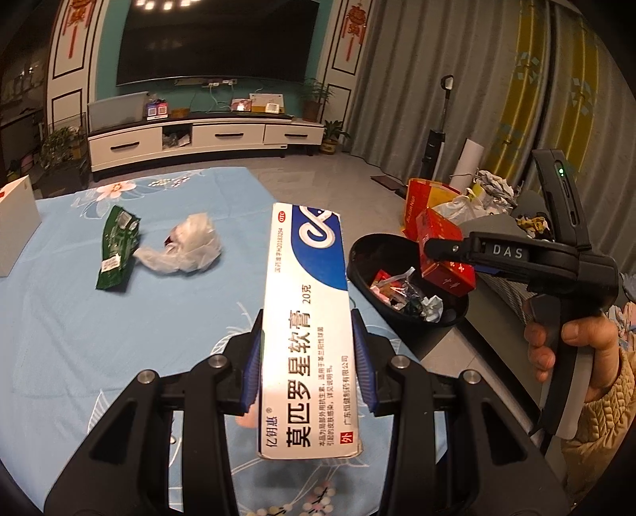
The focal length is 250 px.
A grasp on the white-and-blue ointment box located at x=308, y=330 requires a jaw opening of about 0.039 metres.
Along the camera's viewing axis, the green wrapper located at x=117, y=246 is 0.248 metres out.
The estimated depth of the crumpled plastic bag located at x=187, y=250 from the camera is 0.276 metres.
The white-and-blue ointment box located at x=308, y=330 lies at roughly 0.101 metres from the camera.
